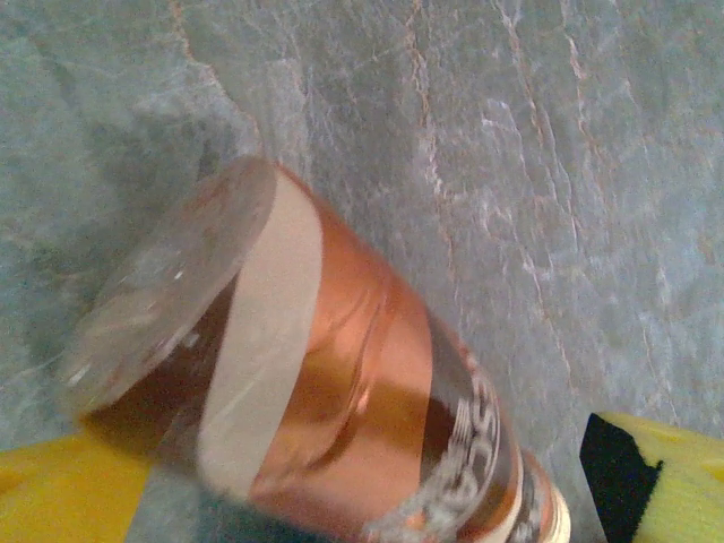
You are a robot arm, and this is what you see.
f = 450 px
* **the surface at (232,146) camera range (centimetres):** 11.4
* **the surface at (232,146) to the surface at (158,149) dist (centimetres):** 1.8
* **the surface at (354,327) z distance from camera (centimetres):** 6.9
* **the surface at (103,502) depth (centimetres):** 8.3
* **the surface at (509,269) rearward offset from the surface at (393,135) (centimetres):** 2.7
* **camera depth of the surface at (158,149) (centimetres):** 10.7
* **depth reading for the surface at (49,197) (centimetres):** 10.1
